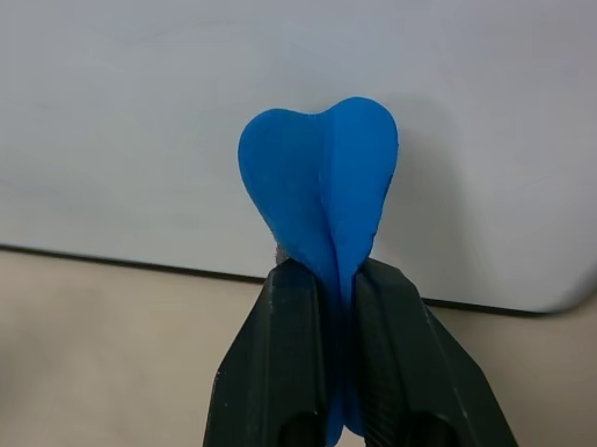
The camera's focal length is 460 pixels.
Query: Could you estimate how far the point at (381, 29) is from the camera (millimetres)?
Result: It's roughly 102 mm from the lens.
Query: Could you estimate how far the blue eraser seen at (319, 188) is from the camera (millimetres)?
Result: It's roughly 95 mm from the lens.
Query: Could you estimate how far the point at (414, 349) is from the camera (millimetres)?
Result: It's roughly 67 mm from the lens.
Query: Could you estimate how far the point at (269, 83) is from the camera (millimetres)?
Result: It's roughly 115 mm from the lens.
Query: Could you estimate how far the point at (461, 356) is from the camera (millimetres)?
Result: It's roughly 68 mm from the lens.
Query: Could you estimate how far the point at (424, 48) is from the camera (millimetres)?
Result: It's roughly 104 mm from the lens.
